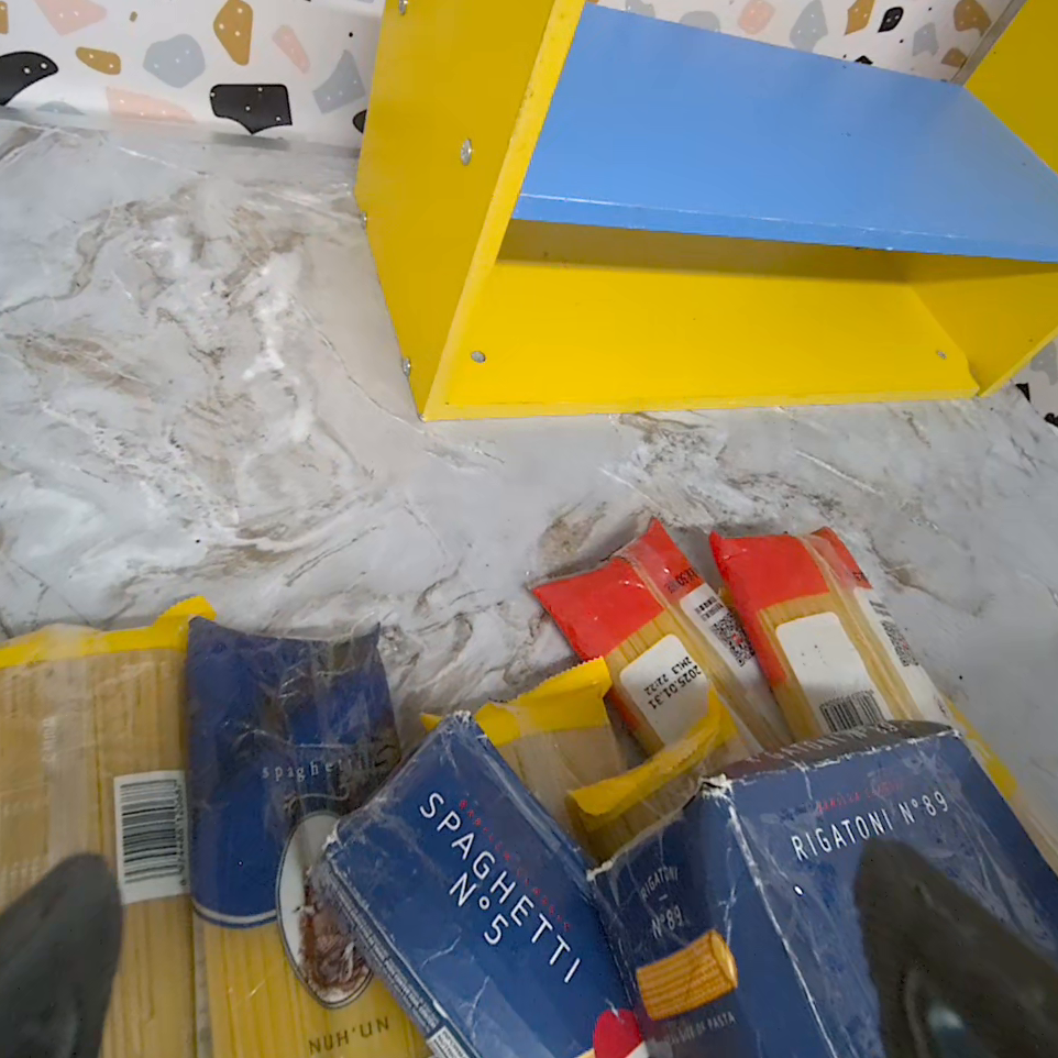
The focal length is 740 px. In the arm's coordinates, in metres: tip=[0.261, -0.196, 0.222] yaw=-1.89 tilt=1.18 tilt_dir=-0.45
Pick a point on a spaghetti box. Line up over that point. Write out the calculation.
Spaghetti box: pixel (452, 872)
Going straight down, the gripper lands at: (304, 1046)
Gap right in the picture ≈ 0.037 m
Gap up in the picture ≈ 0.042 m
Picture right, in the arm's axes = (cos(yaw), sin(yaw)) = (cos(-1.89), sin(-1.89)) = (-0.314, -0.949)
Picture up, in the arm's axes = (-sin(yaw), cos(yaw)) = (0.949, -0.314)
Move = gap right * picture right + gap up * picture up = 0.037 * (-0.314, -0.949) + 0.042 * (0.949, -0.314) = (0.028, -0.048) m
Goal = tip + move = (0.261, -0.196) + (0.028, -0.048) = (0.289, -0.244) m
Length of the move = sqrt(0.028^2 + (-0.048)^2) = 0.056 m
Lined up to begin with (within 0.02 m)? 0.056 >= 0.02, so no
